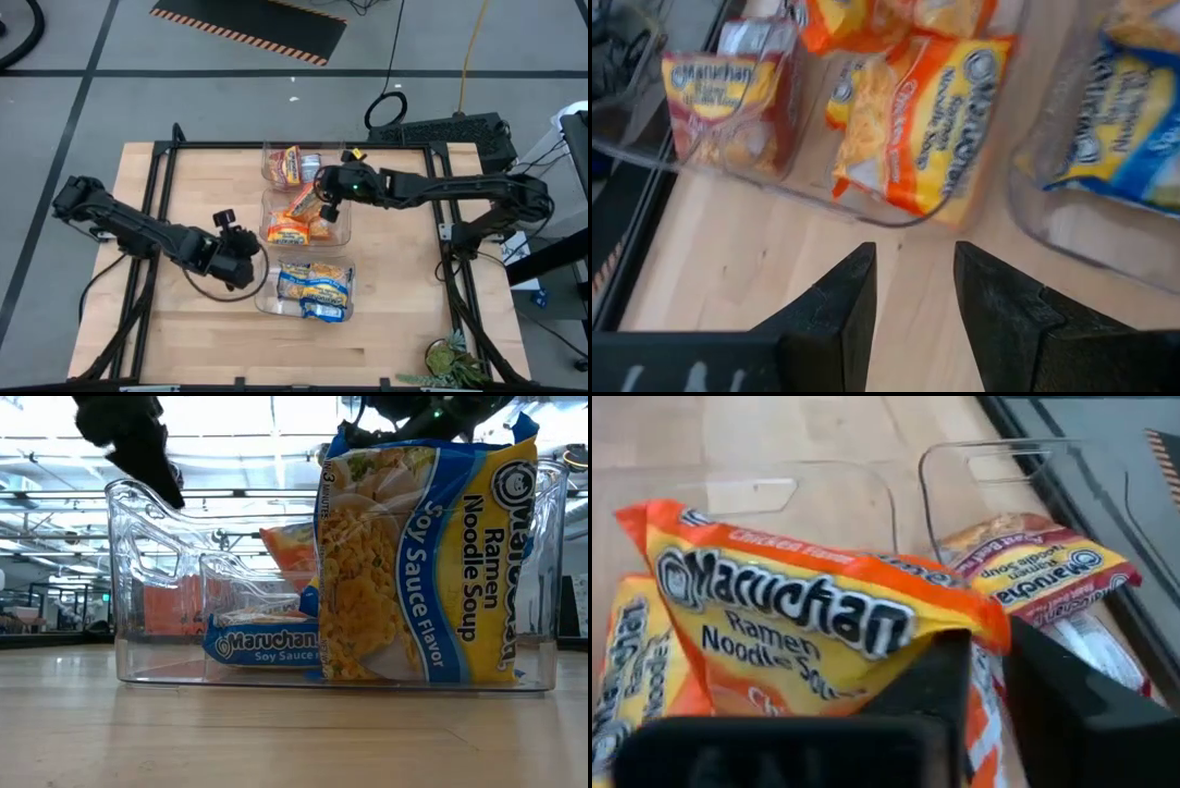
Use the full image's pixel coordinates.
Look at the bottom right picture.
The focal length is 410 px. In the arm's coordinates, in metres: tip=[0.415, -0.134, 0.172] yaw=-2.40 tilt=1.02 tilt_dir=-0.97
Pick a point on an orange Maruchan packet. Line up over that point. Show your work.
Orange Maruchan packet: at (789, 617)
Going straight down, the gripper lands at: (982, 631)
Error right in the picture ≈ -0.050 m
Error up in the picture ≈ -0.001 m
Picture right, in the arm's axes = (cos(yaw), sin(yaw)) = (cos(-2.40), sin(-2.40)) = (-0.737, -0.675)
Picture up, in the arm's axes = (-sin(yaw), cos(yaw)) = (0.675, -0.737)
Move = error right × picture right + error up × picture up = -0.050 × (-0.737, -0.675) + (-0.001) × (0.675, -0.737) = (0.036, 0.034) m
Goal = tip + move = (0.415, -0.134) + (0.036, 0.034) = (0.451, -0.100) m
Length of the move = √(0.036² + 0.034²) = 0.050 m
Lined up to begin with (within 0.02 m)? 0.050 ≥ 0.02, so no
